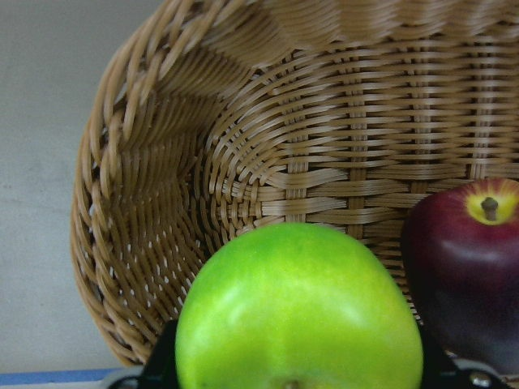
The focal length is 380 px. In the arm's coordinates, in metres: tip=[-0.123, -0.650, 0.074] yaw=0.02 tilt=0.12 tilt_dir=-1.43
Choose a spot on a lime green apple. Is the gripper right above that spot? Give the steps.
Lime green apple: pixel (293, 307)
Spot straight below the gripper: (279, 267)
Error right in the image ~ -0.001 m
Error up in the image ~ 0.035 m, ignoring height (the point only appears below the landing spot because of the viewpoint)
Image right, in the arm's axes = (cos(yaw), sin(yaw)) = (cos(0.02), sin(0.02)) = (1.000, 0.020)
Image up, in the arm's axes = (-sin(yaw), cos(yaw)) = (-0.020, 1.000)
Move = error right * image right + error up * image up = -0.001 * (1.000, 0.020) + 0.035 * (-0.020, 1.000) = (-0.002, 0.035) m
Target = tip + move = (-0.123, -0.650) + (-0.002, 0.035) = (-0.125, -0.615) m
Distance to move = sqrt((-0.002)**2 + 0.035**2) = 0.035 m
Lined up (within 0.02 m)? 0.035 >= 0.02, so no
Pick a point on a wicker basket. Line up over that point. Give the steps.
Wicker basket: pixel (244, 115)
Spot straight below the gripper: (279, 267)
Error right in the image ~ -0.017 m
Error up in the image ~ 0.088 m
Image right, in the arm's axes = (cos(yaw), sin(yaw)) = (cos(0.02), sin(0.02)) = (1.000, 0.020)
Image up, in the arm's axes = (-sin(yaw), cos(yaw)) = (-0.020, 1.000)
Move = error right * image right + error up * image up = -0.017 * (1.000, 0.020) + 0.088 * (-0.020, 1.000) = (-0.019, 0.088) m
Target = tip + move = (-0.123, -0.650) + (-0.019, 0.088) = (-0.142, -0.562) m
Distance to move = sqrt((-0.019)**2 + 0.088**2) = 0.090 m
Lined up before moving (within 0.02 m)? 0.090 >= 0.02, so no
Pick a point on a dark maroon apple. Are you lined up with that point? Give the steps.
Dark maroon apple: pixel (460, 234)
Spot straight below the gripper: (279, 267)
Error right in the image ~ 0.075 m
Error up in the image ~ 0.038 m
Image right, in the arm's axes = (cos(yaw), sin(yaw)) = (cos(0.02), sin(0.02)) = (1.000, 0.020)
Image up, in the arm's axes = (-sin(yaw), cos(yaw)) = (-0.020, 1.000)
Move = error right * image right + error up * image up = 0.075 * (1.000, 0.020) + 0.038 * (-0.020, 1.000) = (0.074, 0.040) m
Target = tip + move = (-0.123, -0.650) + (0.074, 0.040) = (-0.049, -0.610) m
Distance to move = sqrt(0.074**2 + 0.040**2) = 0.084 m
Lined up (within 0.02 m)? 0.084 >= 0.02, so no
